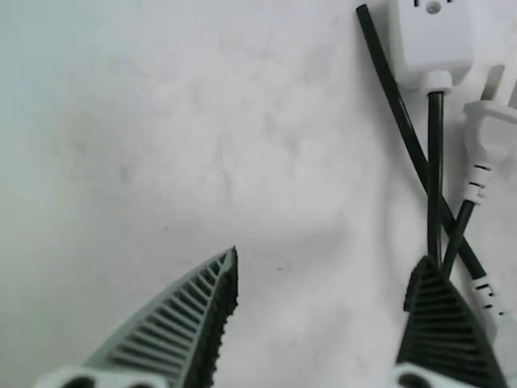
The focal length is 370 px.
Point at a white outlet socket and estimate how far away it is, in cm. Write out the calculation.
Pixel: (432, 36)
Endpoints: (390, 44), (473, 44)
Size in the image = 473 − 390 = 83 px
Actual size ≈ 2.8 cm
Distance from the camera = focal length × actual size ÷ size in the image = 370 × 2.8 ÷ 83 = 12.5 cm
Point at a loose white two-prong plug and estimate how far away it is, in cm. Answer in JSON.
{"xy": [489, 133], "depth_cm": 13.0}
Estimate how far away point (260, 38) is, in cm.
15.5
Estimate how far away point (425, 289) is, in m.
0.101
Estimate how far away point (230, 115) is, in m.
0.155
